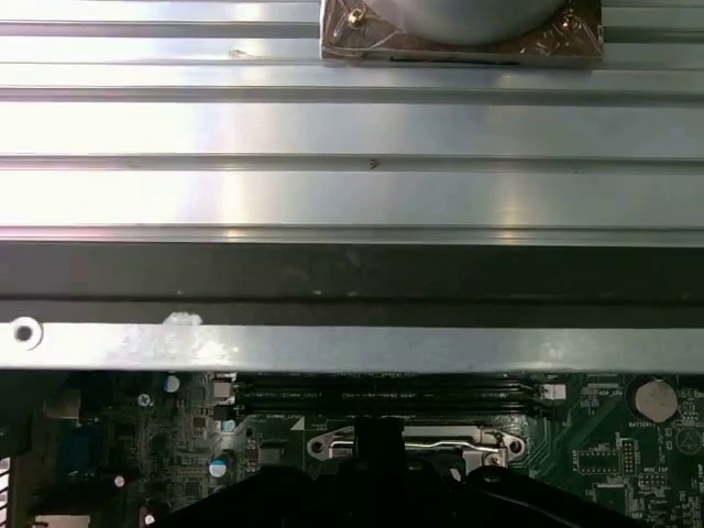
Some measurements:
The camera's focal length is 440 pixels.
> how far away is the surface at (429,231) from the camera in this shot
(A) 24.4 centimetres (B) 13.4 centimetres
(A) 24.4 centimetres
> How far off is the surface at (301,431) from whoever took this picture?
(A) 20.6 centimetres (B) 4.9 centimetres (C) 42.0 centimetres (D) 10.1 centimetres
(A) 20.6 centimetres
> Which is the closer of the two, the surface at (168,396) or the surface at (25,429)?
(A) the surface at (25,429) (B) the surface at (168,396)
(A) the surface at (25,429)
> What's the length of the vector from the surface at (407,387) to the surface at (25,429)?
(A) 16.2 centimetres (B) 25.3 centimetres (C) 10.4 centimetres (D) 39.6 centimetres
(A) 16.2 centimetres
> Need depth of the surface at (297,265) from the camera.
(A) 3.1 centimetres (B) 6.7 centimetres (C) 1.4 centimetres
(B) 6.7 centimetres
> Give me the depth of the surface at (61,97).
(A) 41.2 centimetres (B) 24.4 centimetres (C) 116.9 centimetres (D) 69.4 centimetres
(B) 24.4 centimetres
